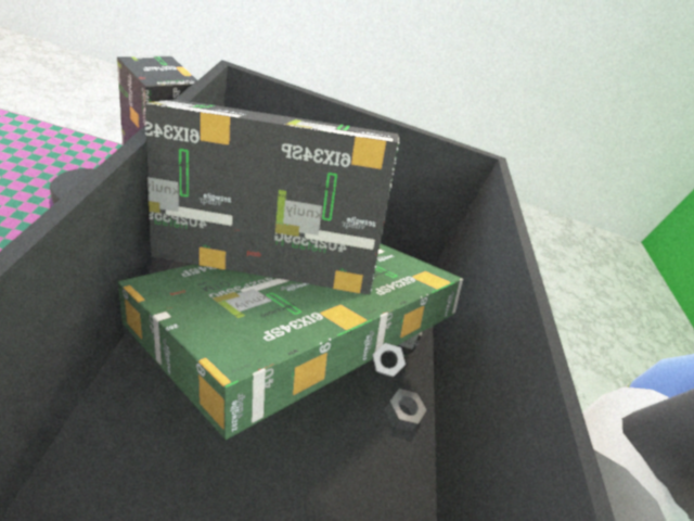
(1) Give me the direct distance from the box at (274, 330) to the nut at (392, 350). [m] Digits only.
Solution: 0.111
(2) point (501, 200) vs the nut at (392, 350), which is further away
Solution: point (501, 200)
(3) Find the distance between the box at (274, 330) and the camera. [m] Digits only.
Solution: 0.351
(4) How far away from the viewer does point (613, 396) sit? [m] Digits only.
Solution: 0.399
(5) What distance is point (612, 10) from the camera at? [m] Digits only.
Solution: 2.312
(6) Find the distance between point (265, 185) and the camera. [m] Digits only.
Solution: 0.396
